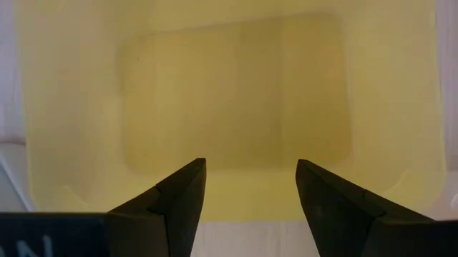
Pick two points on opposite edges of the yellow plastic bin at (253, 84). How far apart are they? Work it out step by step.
True size ≈ 31.0 cm
Edges: (25, 109), (440, 109)
Apparent size = 440 − 25 = 415 px
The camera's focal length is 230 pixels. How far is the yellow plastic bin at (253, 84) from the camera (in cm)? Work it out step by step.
Distance from the camera = focal length × true size / apparent size = 230 × 31.0 / 415 = 17.2 cm
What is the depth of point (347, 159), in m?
0.161
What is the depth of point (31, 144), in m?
0.186
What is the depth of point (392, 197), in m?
0.158
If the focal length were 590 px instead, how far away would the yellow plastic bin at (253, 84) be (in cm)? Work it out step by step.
Distance from the camera = focal length × true size / apparent size = 590 × 31.0 / 415 = 44.1 cm
